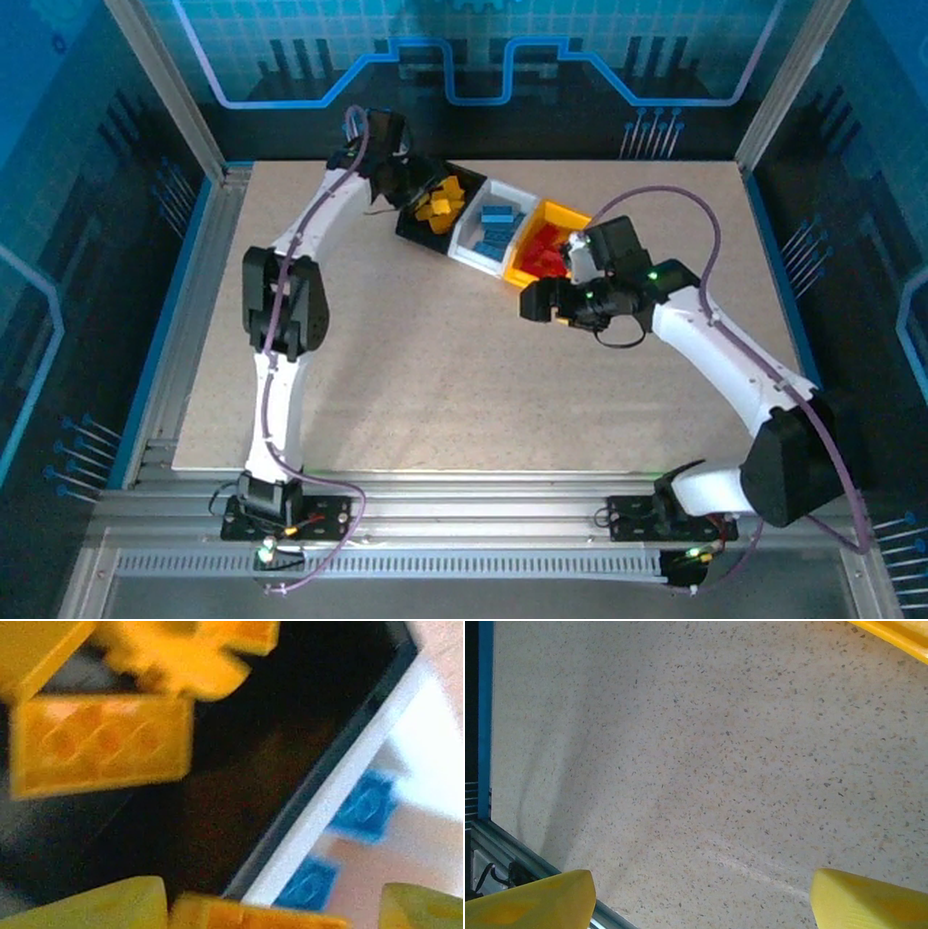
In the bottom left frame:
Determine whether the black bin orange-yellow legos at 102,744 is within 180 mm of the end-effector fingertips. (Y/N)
Y
